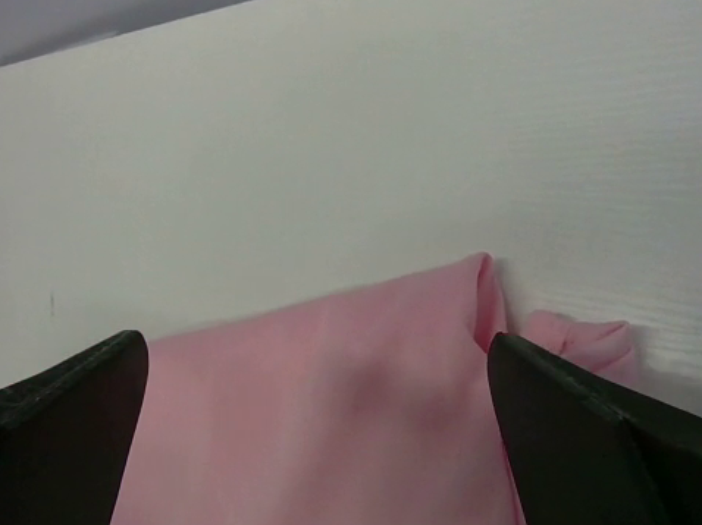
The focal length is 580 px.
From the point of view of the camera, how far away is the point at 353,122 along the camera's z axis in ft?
0.836

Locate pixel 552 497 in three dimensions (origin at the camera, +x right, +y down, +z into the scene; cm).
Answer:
(3.7, 4.3, 10.8)

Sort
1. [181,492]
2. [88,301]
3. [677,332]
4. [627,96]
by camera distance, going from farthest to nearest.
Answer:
[88,301] > [181,492] > [627,96] > [677,332]

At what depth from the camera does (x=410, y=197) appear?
231 millimetres

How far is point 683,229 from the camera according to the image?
0.176 metres

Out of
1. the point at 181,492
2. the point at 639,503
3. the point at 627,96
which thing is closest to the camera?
the point at 639,503

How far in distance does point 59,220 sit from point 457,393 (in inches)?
12.09

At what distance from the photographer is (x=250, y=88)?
0.980 ft

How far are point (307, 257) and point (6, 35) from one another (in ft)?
1.264

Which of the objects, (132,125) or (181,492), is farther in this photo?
(132,125)

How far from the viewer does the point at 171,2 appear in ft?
1.182

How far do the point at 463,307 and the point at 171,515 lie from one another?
175mm

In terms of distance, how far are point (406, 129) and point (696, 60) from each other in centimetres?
10.1

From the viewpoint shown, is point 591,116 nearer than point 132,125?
Yes

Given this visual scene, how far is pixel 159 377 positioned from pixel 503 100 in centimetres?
21.1

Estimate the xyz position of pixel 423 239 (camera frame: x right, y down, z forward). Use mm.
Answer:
(28, -9, 224)

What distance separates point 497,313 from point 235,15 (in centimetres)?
22.6

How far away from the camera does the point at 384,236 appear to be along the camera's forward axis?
0.768ft

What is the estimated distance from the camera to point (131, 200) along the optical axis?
33.9 centimetres

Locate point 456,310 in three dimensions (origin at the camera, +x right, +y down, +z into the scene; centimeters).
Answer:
(3.7, 1.7, 21.0)

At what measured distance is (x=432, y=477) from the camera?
203 millimetres

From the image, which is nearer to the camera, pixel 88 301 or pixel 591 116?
pixel 591 116

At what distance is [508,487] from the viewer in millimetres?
188
